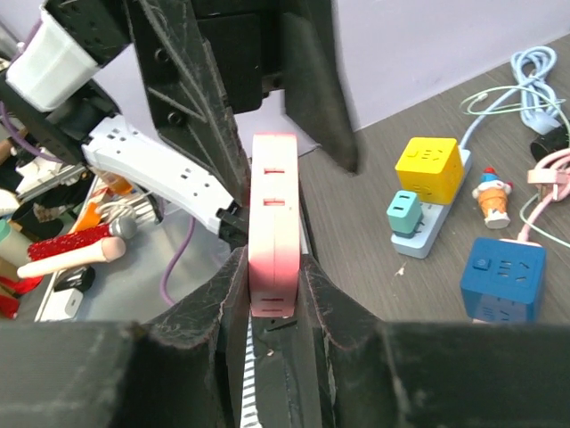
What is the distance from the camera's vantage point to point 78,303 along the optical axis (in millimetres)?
732

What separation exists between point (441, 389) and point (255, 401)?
475mm

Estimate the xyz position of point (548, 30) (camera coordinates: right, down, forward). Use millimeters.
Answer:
(484, -337, 706)

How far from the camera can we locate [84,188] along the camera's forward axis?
1.392 metres

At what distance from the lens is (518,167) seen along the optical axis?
0.509m

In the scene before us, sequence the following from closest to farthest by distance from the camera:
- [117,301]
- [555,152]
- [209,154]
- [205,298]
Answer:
[205,298] < [209,154] < [555,152] < [117,301]

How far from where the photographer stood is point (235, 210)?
47.1cm

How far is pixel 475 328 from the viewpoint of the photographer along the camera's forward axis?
0.034 m

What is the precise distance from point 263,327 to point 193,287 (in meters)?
0.174

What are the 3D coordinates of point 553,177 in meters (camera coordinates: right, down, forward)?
(0.293, -0.039, 0.419)

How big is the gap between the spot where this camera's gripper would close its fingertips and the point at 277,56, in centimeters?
11.1

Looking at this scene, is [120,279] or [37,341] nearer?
[37,341]

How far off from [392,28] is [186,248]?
0.536 m

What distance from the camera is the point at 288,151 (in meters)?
0.139

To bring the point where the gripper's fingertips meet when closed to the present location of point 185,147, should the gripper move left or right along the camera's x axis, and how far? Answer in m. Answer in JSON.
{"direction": "left", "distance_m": 0.043}

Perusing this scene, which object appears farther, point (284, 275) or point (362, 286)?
point (362, 286)

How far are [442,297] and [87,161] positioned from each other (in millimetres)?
461

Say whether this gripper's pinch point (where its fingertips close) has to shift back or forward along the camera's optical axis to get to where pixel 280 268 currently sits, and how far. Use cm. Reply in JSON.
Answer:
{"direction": "back", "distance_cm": 2.8}

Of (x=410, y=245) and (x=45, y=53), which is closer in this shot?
(x=45, y=53)

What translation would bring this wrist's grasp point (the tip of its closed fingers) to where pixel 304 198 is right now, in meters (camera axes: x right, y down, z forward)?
(0.037, -0.044, 0.508)

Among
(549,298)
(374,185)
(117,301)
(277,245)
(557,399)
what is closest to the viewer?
(557,399)

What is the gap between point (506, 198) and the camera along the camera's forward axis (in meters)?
0.463

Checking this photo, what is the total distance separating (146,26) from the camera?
0.164 meters

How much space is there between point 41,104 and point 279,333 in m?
0.389

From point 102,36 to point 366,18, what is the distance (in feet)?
1.656

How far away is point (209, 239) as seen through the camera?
0.696 meters

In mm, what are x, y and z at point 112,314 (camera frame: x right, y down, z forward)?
(-307, 178, 679)
